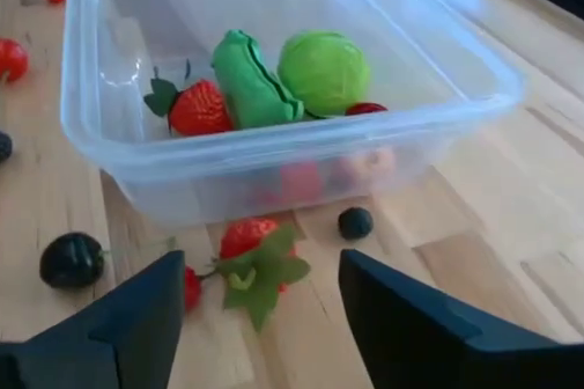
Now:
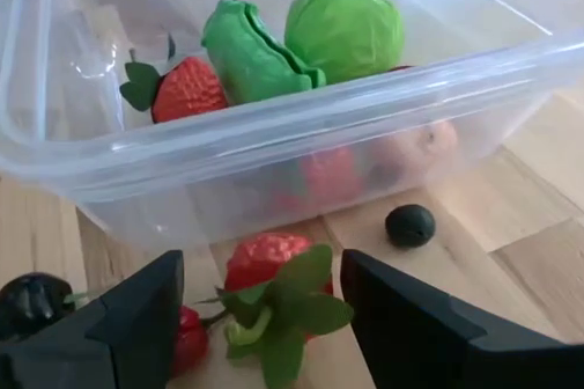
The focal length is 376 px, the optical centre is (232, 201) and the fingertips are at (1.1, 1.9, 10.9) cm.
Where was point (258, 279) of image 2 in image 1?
[244, 249]
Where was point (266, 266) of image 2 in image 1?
[251, 241]
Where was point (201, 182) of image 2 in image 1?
[207, 176]
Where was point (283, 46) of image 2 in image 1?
[275, 77]
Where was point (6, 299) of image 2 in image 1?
[56, 249]
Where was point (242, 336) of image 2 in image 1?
[240, 284]
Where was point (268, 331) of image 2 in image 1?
[254, 283]
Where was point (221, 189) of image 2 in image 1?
[222, 182]
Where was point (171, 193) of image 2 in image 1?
[185, 183]
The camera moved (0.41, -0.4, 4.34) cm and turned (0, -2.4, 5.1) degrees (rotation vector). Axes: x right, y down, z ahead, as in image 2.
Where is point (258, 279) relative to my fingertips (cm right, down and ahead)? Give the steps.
In image 1: (244, 249)
Lens distortion: small
Corrected for the turn = (244, 249) rotated by (0, 2.4, -5.1) degrees = (264, 247)
Parallax in y = 247 - 279 = -32 px
Pixels from centre = 247 - 201 = 46 px
Depth = (focal length · move down - pixels from centre · move ahead) / parallax = (376 · (-0.4) - 46 · 4.34) / (-32) = (-150.4 - 199.64) / (-32) = -350.04 / (-32) = 10.9 cm
Right of the camera = (x - centre x) · depth / focal length = (258 - 232) · 10.9 / 376 = 0.8 cm
Down from the camera = (y - centre y) · depth / focal length = (279 - 201) · 10.9 / 376 = 2.3 cm
Offset = (right, down, depth) - fingertips = (0.8, 2.3, 10.9) - (1.1, 1.9, 10.9) = (-0.3, 0.4, 0.0) cm
Would the fingertips close on that exact spot? yes
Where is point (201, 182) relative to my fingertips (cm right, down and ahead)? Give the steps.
In image 1: (207, 176)
Lens distortion: small
Corrected for the turn = (207, 176) rotated by (0, 2.4, -5.1) degrees = (221, 178)
Parallax in x = 221 - 201 = 20 px
Pixels from centre = 221 - 232 = -11 px
Depth = (focal length · move right - pixels from centre · move ahead) / parallax = (376 · 0.41 - (-11) · 4.34) / 20 = (154.16 - (-47.74)) / 20 = 201.9 / 20 = 10.1 cm
Right of the camera = (x - centre x) · depth / focal length = (201 - 232) · 10.1 / 376 = -0.8 cm
Down from the camera = (y - centre y) · depth / focal length = (182 - 201) · 10.1 / 376 = -0.5 cm
Offset = (right, down, depth) - fingertips = (-0.8, -0.5, 10.1) - (1.1, 1.9, 10.9) = (-1.9, -2.4, -0.8) cm
Would the fingertips close on that exact spot? no
